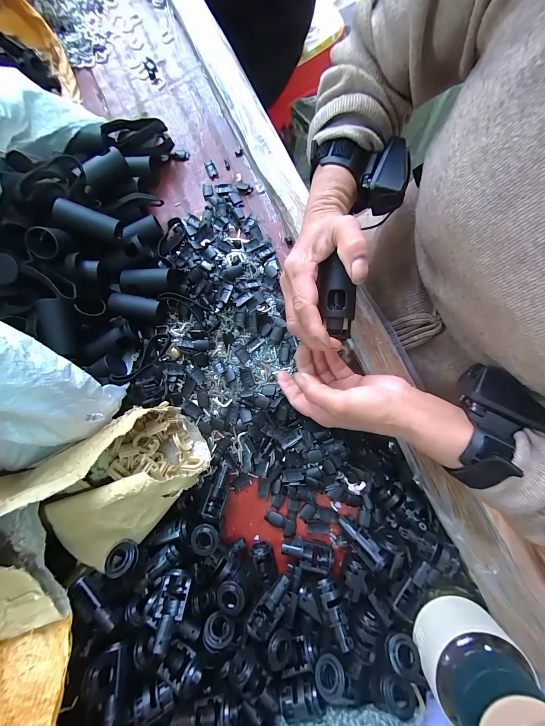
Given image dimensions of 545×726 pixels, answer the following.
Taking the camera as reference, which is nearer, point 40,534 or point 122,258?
point 40,534

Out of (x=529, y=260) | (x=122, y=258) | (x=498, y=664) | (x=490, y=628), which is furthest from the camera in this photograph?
(x=122, y=258)

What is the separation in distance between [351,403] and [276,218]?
274mm

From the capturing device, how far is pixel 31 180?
289 mm

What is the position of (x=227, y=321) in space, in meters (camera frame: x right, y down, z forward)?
(-0.055, -0.051, 0.337)

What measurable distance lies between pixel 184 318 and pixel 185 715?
372 millimetres

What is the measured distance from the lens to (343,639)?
0.249 metres

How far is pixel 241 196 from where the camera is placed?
374 mm

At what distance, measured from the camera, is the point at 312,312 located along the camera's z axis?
0.689 ft

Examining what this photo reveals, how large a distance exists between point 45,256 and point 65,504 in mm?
251

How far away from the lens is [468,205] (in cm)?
17.7

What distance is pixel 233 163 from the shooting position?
0.383m

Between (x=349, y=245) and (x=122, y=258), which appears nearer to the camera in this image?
(x=349, y=245)

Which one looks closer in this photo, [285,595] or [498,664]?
[498,664]

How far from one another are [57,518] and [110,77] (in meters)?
0.617

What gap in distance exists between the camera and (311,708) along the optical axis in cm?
23.5

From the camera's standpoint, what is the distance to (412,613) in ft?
0.851

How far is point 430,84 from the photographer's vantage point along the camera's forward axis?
23.5 centimetres

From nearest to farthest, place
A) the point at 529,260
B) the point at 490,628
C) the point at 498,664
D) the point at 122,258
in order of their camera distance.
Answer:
the point at 529,260, the point at 498,664, the point at 490,628, the point at 122,258

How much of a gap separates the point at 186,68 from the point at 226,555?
66.6cm

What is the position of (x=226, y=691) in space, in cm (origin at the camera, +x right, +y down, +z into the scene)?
(-3.8, 27.5, 23.0)

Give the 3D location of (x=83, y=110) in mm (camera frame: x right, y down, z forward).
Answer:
(-244, -326, 353)

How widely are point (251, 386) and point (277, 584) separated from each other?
0.657 ft
